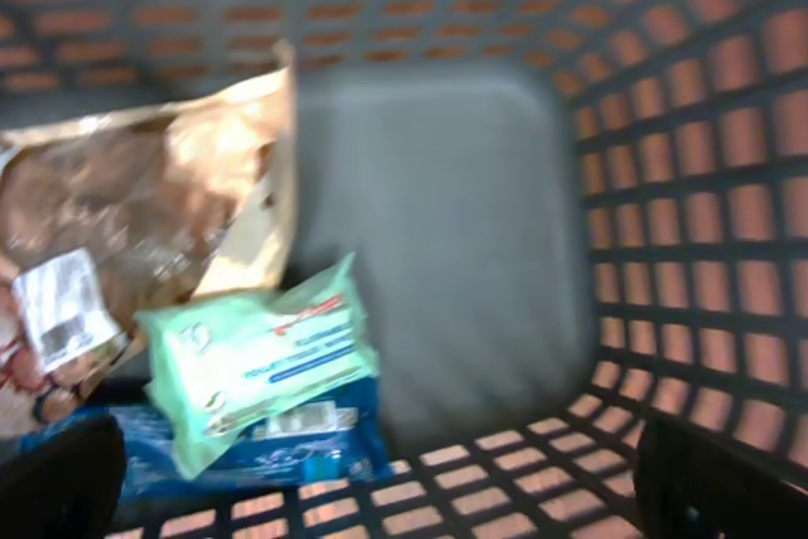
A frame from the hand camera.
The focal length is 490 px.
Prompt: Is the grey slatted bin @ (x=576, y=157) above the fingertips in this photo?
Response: Yes.

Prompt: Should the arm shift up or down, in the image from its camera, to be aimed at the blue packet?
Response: Down.

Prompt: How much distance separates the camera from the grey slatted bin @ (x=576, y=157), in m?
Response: 0.320 metres.

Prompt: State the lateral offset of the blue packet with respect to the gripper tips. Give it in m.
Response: Left 0.031 metres.

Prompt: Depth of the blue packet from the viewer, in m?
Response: 0.259 metres.

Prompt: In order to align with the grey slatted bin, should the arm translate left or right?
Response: Right.

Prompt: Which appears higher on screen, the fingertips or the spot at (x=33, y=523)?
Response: The fingertips.

